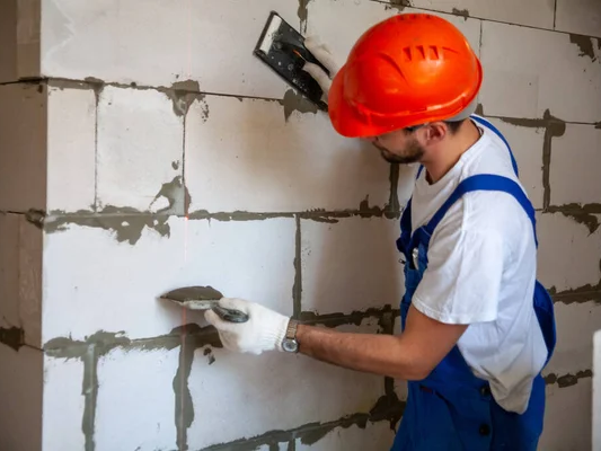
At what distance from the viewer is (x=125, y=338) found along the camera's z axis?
6.21ft

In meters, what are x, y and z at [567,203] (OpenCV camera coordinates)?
(1.12, -0.09, 2.83)

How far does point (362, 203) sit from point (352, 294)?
1.05ft

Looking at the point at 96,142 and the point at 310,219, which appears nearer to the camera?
the point at 96,142

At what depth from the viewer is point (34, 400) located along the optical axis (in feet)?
5.94

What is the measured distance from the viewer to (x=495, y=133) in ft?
6.76

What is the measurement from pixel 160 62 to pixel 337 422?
1.36 metres

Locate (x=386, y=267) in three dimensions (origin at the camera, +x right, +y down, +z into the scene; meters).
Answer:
(0.31, 0.15, 2.40)

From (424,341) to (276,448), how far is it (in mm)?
809

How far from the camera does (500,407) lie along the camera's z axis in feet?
6.26

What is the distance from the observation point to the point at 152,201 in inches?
75.3

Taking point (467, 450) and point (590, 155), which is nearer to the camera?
point (467, 450)

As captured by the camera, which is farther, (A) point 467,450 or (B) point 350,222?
(B) point 350,222

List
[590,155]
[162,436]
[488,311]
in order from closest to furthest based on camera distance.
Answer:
[488,311] < [162,436] < [590,155]

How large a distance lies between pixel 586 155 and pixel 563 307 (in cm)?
66

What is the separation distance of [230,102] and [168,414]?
96 cm

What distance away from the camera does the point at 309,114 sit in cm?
219

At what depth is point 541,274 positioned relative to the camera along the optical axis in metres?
2.77

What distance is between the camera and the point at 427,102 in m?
1.69

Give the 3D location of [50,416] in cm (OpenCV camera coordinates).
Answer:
(-67, 51, 179)

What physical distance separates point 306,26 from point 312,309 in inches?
36.5

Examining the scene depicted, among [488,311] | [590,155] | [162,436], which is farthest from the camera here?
[590,155]

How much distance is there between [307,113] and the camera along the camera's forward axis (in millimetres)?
2188
